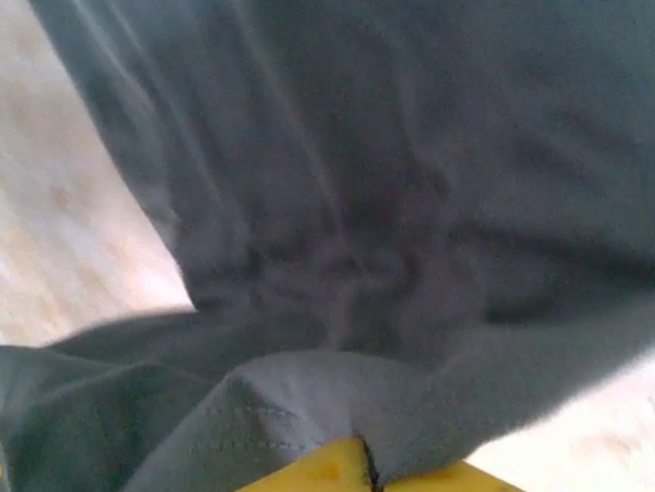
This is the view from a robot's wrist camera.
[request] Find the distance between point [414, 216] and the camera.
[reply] About 211 millimetres from the camera.
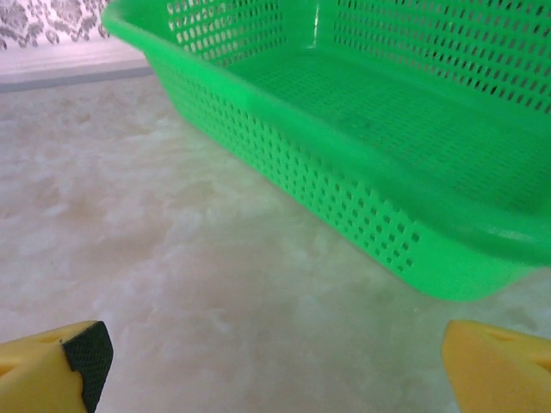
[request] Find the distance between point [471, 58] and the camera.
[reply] About 286 millimetres from the camera.
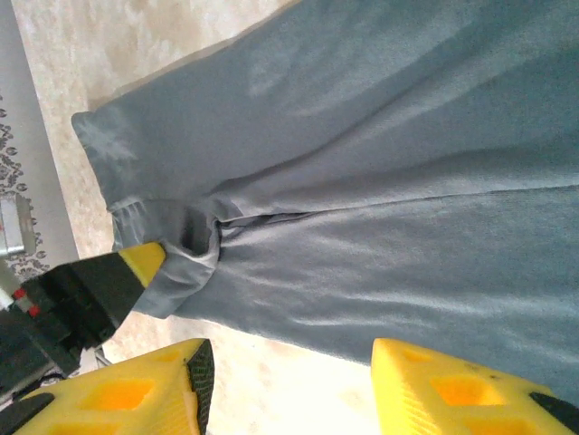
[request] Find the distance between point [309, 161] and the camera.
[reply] About 234 millimetres from the camera.
